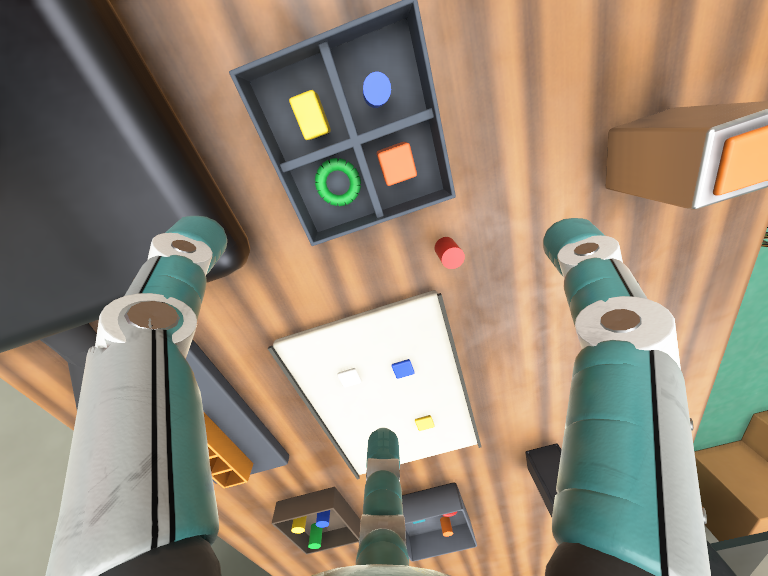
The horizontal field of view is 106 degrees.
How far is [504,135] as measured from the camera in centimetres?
23.2

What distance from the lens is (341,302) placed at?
29.5cm

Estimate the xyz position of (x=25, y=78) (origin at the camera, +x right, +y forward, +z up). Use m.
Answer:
(-0.193, 0.157, 0.113)

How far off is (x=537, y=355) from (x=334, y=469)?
0.330 meters

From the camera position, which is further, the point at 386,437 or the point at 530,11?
the point at 530,11

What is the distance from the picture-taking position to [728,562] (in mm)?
1561

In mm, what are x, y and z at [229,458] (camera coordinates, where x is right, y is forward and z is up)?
(-185, 349, -205)

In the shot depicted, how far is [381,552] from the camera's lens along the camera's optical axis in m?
0.099

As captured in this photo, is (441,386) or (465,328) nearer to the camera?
(465,328)

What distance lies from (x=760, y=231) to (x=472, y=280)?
0.290 m

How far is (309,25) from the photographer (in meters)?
0.192

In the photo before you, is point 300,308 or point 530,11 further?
point 300,308

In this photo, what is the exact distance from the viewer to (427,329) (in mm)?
304

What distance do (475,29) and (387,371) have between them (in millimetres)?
307

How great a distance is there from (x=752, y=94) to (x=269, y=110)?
37.6cm

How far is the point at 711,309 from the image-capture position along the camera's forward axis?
0.334 meters

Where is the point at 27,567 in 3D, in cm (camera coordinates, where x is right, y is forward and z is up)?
(-122.0, 99.5, -95.7)

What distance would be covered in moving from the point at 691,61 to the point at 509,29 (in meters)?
0.144

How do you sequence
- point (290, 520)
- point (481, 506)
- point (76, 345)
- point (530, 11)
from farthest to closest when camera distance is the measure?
point (481, 506) > point (290, 520) > point (76, 345) > point (530, 11)

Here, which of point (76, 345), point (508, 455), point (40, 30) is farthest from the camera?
point (508, 455)

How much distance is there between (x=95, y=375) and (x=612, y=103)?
331 millimetres

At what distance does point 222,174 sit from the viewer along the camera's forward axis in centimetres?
23.1

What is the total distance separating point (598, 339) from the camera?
0.212 feet
